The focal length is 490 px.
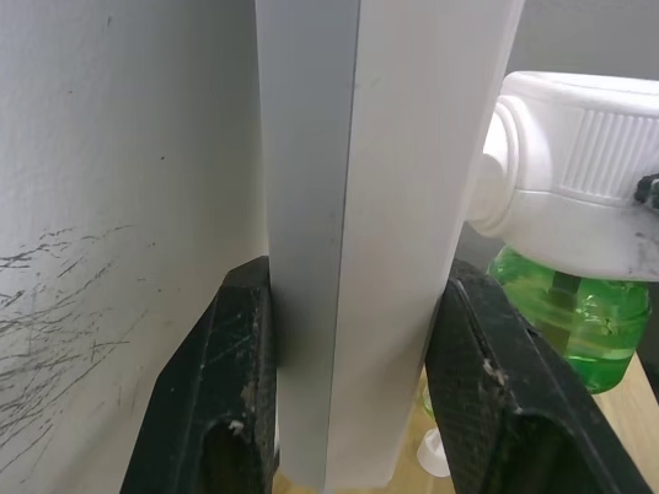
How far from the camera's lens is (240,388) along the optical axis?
2.44 inches

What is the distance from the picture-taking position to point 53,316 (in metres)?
0.09

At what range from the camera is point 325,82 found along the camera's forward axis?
0.06m

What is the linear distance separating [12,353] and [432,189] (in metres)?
0.08

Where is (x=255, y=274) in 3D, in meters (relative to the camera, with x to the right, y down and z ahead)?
(-0.013, 0.005, 0.084)

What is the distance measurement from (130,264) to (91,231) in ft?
0.05

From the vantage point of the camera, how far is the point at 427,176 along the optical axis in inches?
2.57

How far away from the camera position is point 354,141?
6.2cm

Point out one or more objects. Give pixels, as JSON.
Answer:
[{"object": "translucent green liquid bottle", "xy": [572, 313]}, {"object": "heater", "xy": [601, 167]}]

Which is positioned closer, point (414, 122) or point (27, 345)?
point (414, 122)

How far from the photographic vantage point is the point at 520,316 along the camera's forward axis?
0.242 ft

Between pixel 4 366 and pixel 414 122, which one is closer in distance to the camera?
pixel 414 122

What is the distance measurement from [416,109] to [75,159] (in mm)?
62

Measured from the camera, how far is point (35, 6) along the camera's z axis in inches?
2.76

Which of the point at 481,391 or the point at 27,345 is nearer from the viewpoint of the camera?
the point at 481,391

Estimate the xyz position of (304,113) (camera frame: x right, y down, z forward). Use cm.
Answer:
(-0.3, -1.7, 6.1)

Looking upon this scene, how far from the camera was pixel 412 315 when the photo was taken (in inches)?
3.11
